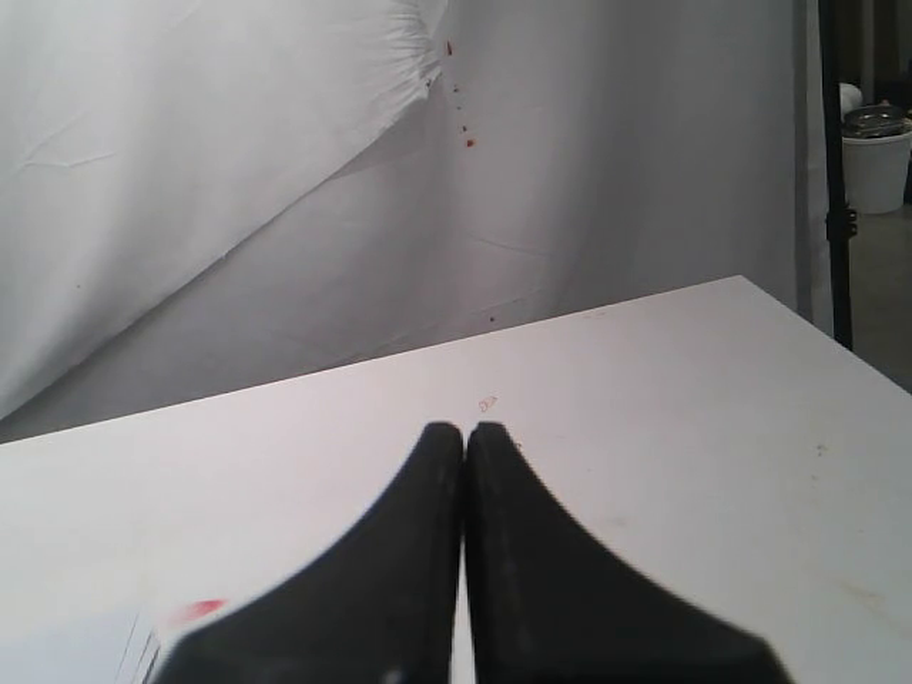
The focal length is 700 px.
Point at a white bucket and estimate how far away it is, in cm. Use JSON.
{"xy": [875, 163], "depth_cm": 238.4}
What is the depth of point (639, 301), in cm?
69.3
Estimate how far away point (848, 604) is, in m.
0.343
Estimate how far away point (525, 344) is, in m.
0.656
